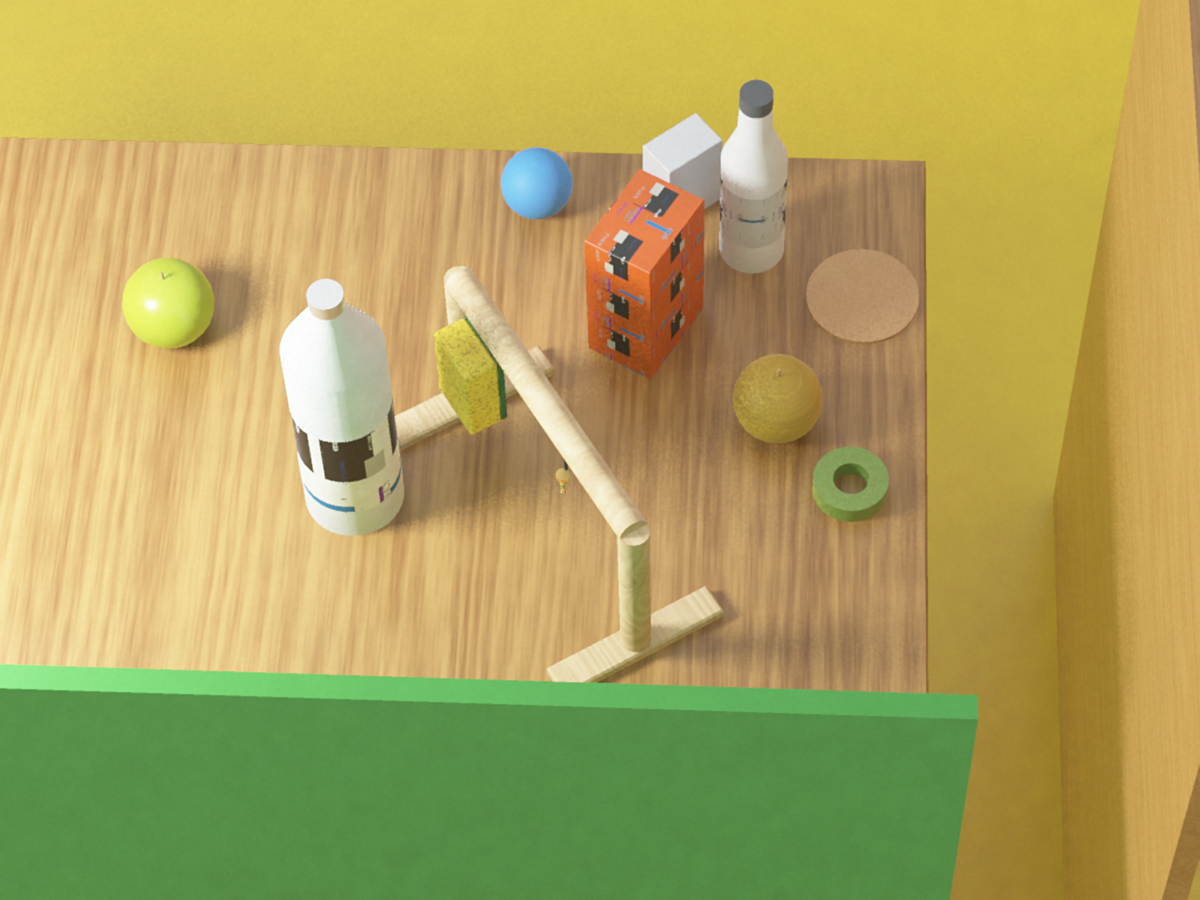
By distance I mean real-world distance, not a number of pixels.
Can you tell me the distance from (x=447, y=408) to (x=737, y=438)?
0.860ft

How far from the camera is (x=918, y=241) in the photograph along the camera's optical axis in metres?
3.225

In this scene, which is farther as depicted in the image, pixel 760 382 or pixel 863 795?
pixel 760 382

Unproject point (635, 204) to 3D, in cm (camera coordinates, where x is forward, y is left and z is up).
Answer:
(304.5, -3.1, 21.6)

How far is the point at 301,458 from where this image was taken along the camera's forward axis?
9.838 ft

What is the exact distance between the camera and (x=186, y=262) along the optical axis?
10.334 ft

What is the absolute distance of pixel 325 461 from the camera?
296.6 centimetres

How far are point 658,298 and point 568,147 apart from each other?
103.0 cm

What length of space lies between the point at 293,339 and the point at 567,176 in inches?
17.29

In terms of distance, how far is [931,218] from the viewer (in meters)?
3.997

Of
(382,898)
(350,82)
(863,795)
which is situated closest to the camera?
(863,795)

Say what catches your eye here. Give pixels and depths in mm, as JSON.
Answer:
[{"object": "ball", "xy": [536, 183], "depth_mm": 3194}]

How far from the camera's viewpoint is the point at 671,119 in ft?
13.387

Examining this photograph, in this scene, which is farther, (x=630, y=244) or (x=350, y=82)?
(x=350, y=82)

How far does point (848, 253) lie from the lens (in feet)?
10.544

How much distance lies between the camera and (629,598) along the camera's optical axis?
290.7cm

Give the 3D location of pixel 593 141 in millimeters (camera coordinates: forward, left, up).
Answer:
(4065, 8, 362)

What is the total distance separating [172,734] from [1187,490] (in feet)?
2.604
